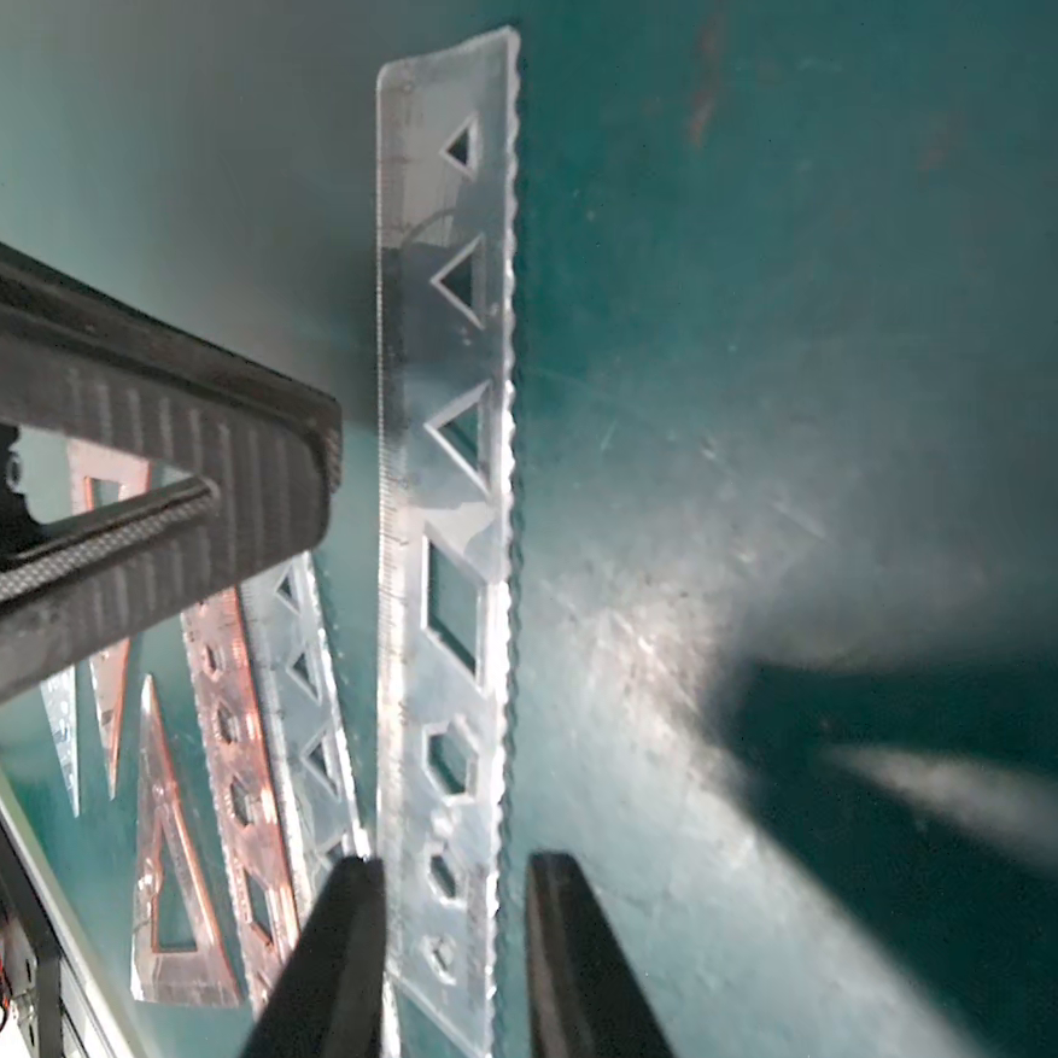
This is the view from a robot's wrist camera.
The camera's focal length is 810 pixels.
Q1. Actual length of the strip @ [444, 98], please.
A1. 6.3 inches.

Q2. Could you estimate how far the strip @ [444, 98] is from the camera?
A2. 5.0 inches.

